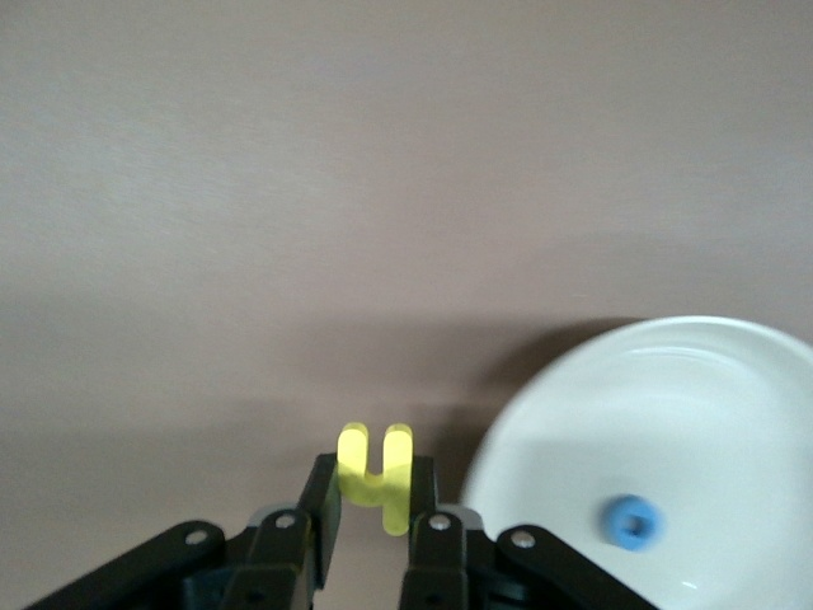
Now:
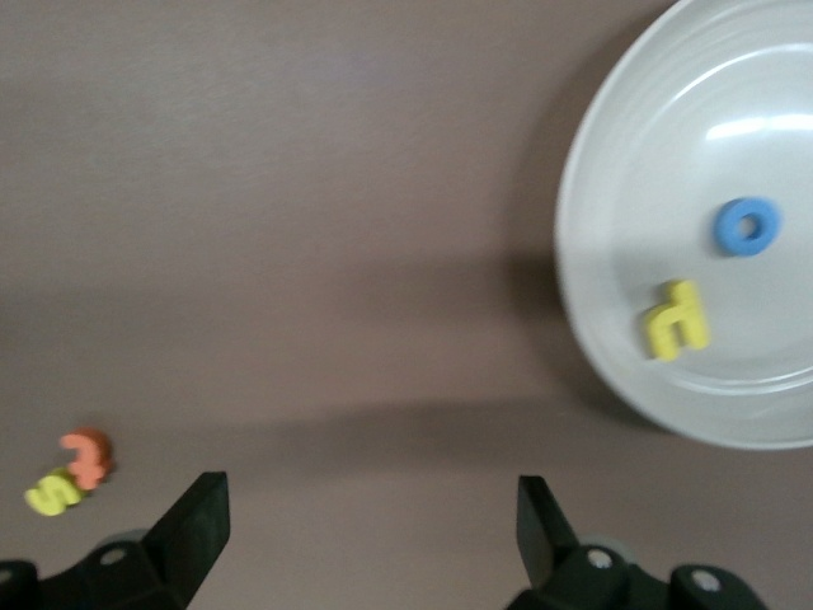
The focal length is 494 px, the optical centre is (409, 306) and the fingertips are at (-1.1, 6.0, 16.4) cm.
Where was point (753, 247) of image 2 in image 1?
[633, 544]
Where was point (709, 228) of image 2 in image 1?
[601, 512]
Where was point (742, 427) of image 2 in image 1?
out of view
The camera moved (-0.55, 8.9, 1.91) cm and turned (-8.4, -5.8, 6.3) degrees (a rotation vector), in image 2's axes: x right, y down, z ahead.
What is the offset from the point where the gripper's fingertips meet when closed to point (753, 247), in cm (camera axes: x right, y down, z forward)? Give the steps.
Match in image 1: (633, 544)
Lens distortion: small
With the camera's turn undone = (633, 544) rotated by (8.4, 5.8, -6.3) degrees = (703, 442)
Disparity in y = 442 - 247 = 195 px
Pixels from centre = 442 - 306 = 136 px
Depth = (focal length · move down - pixels from centre · move ahead) / disparity = (494 · 8.9 - 136 · 1.91) / 195 = (4396.6 - 259.76) / 195 = 4136.84 / 195 = 21.2 cm
Right of the camera ≈ 15.0 cm
Down from the camera ≈ -2.6 cm
From the fingertips = (right, down, depth) - fingertips = (15.0, -2.6, 21.2) - (-1.1, 6.0, 16.4) = (16.1, -8.6, 4.8) cm
Between the fingers? no
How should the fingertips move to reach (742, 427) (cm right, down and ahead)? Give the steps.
Match in image 1: out of view, so can't triangulate
Estimated depth ≈ 22.3 cm
Right of the camera ≈ 15.2 cm
Down from the camera ≈ 5.5 cm
From the fingertips = (right, down, depth) - fingertips = (15.2, 5.5, 22.3) - (-1.1, 6.0, 16.4) = (16.3, -0.5, 5.9) cm
Between the fingers? no
